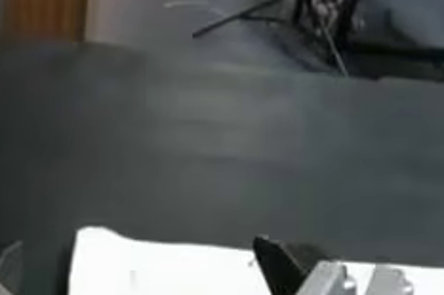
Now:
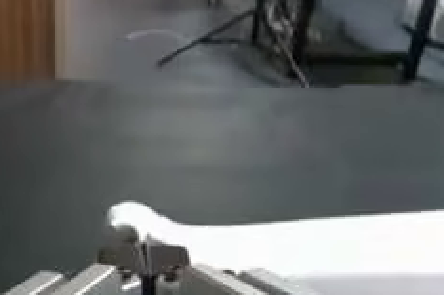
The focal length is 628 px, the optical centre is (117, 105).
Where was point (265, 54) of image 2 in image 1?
[306, 37]
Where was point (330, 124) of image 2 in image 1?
[390, 124]
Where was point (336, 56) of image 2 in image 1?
[380, 46]
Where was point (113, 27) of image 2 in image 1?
out of view
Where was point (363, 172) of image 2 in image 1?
[426, 185]
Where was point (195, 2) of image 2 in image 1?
out of view
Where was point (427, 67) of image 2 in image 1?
out of view
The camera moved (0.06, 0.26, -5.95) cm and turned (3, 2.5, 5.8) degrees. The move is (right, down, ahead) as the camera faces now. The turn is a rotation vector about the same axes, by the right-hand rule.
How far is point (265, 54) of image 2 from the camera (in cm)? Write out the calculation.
Match in image 1: (306, 37)
Lens distortion: small
With the camera's turn undone = (306, 37) rotated by (-3, -2.5, -5.8) degrees = (270, 54)
Parallax in x = 270 - 265 = 5 px, too small to triangulate
Depth: about 254.6 cm
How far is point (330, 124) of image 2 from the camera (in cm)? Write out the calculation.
Match in image 1: (390, 124)
Lens distortion: small
With the camera's turn undone = (390, 124) rotated by (-3, -2.5, -5.8) degrees = (361, 130)
Parallax in x = 361 - 330 = 31 px
Pixels from centre = 361 - 117 = 244 px
Depth = (focal length * move right - pixels from centre * move ahead) / parallax = (628 * 0.06 - 244 * (-5.95)) / 31 = (37.68 - (-1451.8)) / 31 = 1489.48 / 31 = 48.0 cm
